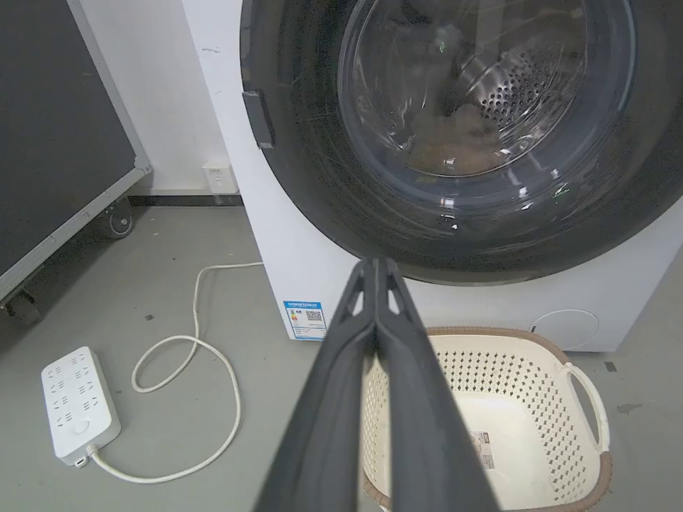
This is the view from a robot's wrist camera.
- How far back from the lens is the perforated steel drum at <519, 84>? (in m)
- 0.372 m
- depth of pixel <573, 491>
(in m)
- 0.384 m
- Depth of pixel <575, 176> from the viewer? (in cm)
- 37.3 cm
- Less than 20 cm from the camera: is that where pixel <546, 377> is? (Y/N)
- N
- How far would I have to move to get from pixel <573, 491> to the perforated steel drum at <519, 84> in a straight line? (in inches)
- 19.2 in
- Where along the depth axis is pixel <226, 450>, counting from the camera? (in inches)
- 23.2 in
